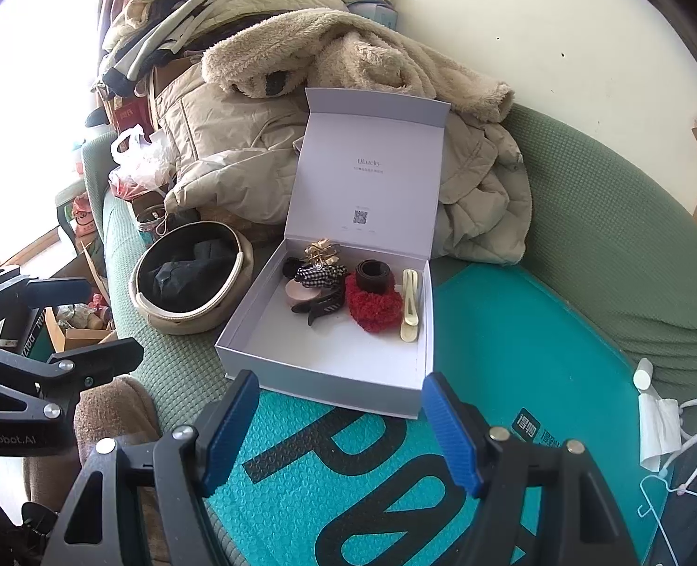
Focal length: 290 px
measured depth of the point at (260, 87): 39.8 cm
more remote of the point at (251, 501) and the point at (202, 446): the point at (251, 501)
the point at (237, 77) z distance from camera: 34.6 cm
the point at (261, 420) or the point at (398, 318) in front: the point at (261, 420)
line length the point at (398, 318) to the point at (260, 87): 44.3 cm
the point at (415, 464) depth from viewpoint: 24.8 cm
